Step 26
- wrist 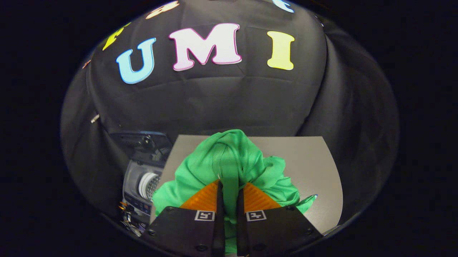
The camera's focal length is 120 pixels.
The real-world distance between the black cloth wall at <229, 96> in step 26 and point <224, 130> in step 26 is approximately 28.3 cm.
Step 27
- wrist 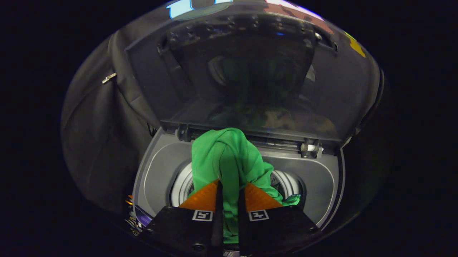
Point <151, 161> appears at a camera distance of 18.1 cm.
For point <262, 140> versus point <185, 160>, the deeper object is point <185, 160>.
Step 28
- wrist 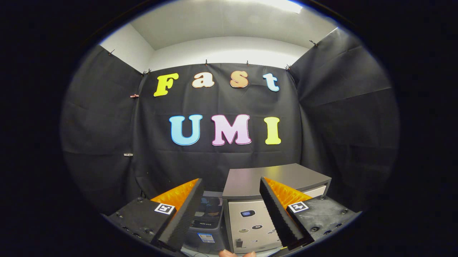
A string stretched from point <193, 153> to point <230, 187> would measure 71.9 cm.
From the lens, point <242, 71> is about 113.9 cm away.
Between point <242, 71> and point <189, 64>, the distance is 64.8 cm.
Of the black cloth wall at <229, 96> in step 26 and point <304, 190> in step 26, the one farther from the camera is the black cloth wall at <229, 96> in step 26.
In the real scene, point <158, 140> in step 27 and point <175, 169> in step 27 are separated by 8.3 cm, point to point.
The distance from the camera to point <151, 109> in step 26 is 62.6 cm.
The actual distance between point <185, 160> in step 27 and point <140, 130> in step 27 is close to 81.1 cm.
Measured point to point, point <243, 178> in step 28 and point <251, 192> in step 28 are 13.5 cm apart.
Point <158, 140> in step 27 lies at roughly 21.4 cm from the camera.
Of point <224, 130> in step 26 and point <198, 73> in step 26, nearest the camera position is point <198, 73> in step 26.
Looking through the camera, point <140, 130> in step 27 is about 73.4 cm away.
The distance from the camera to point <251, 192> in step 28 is 30.7 cm.
